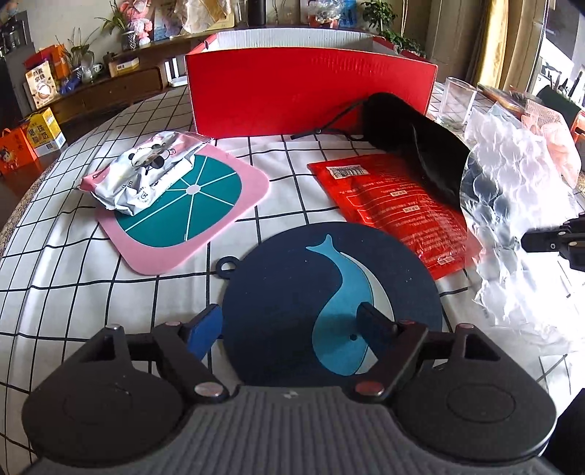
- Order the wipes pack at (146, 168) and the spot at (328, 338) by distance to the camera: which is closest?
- Should be the spot at (328, 338).
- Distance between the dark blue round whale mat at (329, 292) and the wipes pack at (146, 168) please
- Around 20.1 centimeters.
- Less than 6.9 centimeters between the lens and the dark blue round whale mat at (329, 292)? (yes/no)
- no
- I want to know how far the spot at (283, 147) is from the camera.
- Around 28.0 centimeters.
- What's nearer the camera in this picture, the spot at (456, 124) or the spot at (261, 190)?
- The spot at (261, 190) is closer to the camera.
